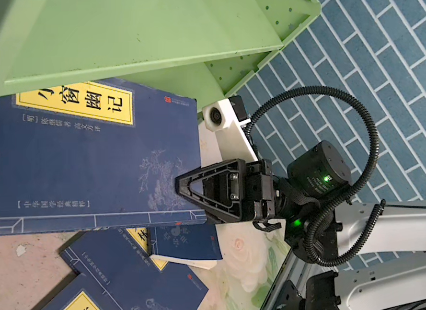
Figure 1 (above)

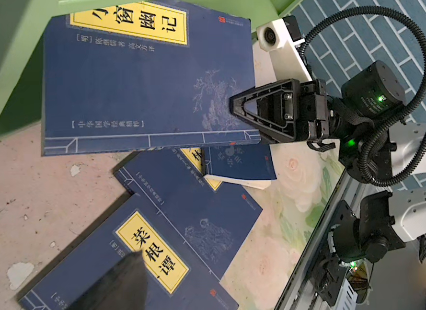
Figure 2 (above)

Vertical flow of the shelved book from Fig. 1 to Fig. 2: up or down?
up
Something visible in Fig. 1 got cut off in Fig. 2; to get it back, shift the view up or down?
up
